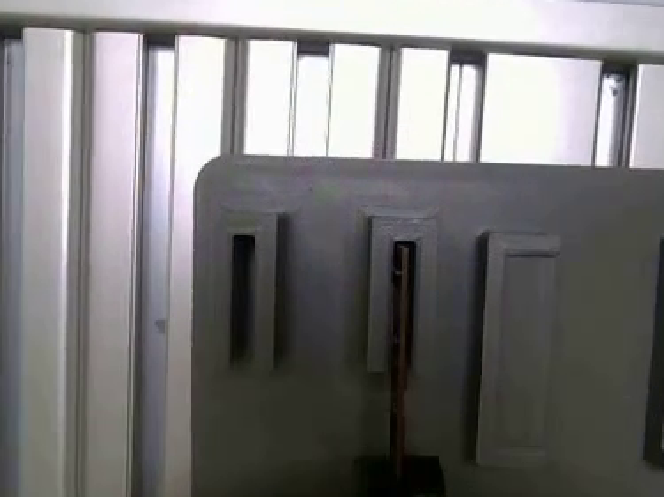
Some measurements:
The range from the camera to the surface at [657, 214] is 7in.
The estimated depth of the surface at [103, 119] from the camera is 7in.
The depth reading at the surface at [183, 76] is 7in.
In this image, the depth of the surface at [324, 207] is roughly 7in.
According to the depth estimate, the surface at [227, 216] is 7in from the camera.
